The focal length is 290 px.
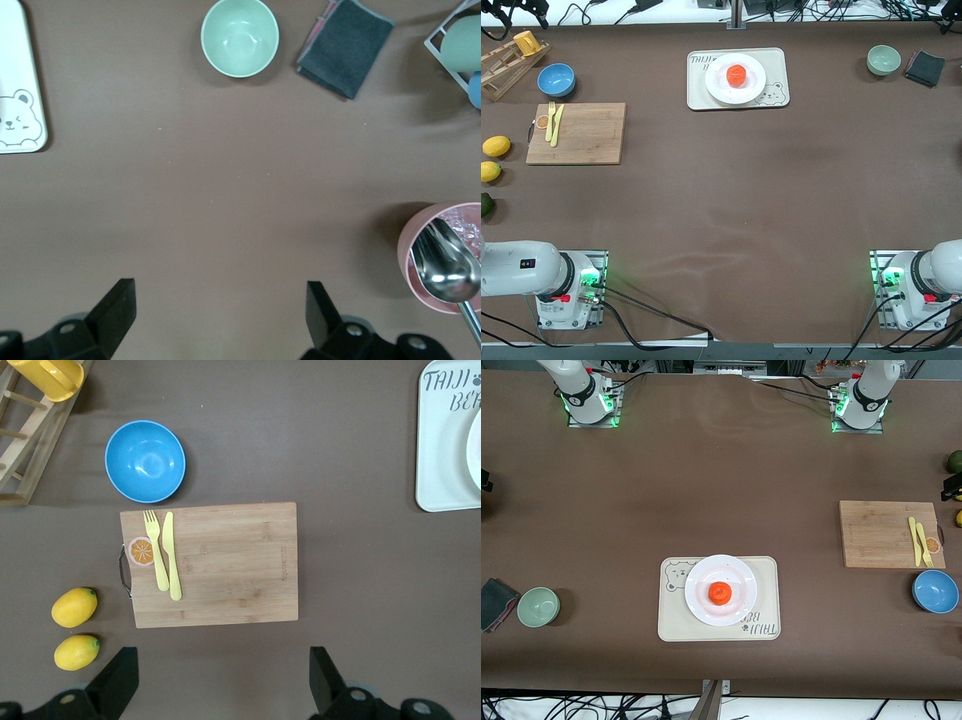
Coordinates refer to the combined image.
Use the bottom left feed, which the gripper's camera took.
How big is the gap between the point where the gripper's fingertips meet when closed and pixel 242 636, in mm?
457

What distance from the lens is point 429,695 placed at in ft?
2.072

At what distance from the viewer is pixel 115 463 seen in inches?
19.37

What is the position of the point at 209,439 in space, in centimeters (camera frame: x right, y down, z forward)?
(-5.9, -18.9, 52.7)

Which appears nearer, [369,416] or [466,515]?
[369,416]

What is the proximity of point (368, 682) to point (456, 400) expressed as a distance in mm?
579

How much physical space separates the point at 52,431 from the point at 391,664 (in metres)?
0.801

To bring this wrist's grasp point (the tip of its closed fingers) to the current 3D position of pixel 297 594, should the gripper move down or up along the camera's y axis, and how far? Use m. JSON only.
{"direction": "down", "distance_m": 0.038}

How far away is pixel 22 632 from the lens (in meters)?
0.598

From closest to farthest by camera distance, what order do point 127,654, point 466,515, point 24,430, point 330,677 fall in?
point 330,677
point 127,654
point 24,430
point 466,515

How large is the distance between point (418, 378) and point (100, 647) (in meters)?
0.801

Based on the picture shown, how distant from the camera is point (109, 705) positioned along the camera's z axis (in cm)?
11.9

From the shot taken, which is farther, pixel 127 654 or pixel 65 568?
pixel 65 568

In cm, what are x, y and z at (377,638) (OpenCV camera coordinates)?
(28.1, 19.8, 60.4)

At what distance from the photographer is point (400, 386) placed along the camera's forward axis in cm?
51.1

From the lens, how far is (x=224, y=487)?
0.543 meters

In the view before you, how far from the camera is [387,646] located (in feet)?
1.994

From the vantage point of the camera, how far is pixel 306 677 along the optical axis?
2.039 ft

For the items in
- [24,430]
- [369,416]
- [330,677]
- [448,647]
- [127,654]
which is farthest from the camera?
[448,647]

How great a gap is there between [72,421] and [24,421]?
8.4 centimetres

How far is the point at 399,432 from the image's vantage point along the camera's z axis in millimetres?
527

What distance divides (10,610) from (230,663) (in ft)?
1.520

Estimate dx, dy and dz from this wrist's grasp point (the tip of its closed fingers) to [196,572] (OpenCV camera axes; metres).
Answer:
(-0.079, -0.005, 0.398)

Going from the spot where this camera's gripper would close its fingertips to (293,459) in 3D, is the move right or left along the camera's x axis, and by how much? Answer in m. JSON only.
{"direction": "right", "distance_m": 0.105}

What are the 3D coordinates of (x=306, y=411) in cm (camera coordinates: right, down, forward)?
(11.5, -23.5, 51.8)

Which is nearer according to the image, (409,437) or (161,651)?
(409,437)

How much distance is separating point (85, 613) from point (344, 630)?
0.514m
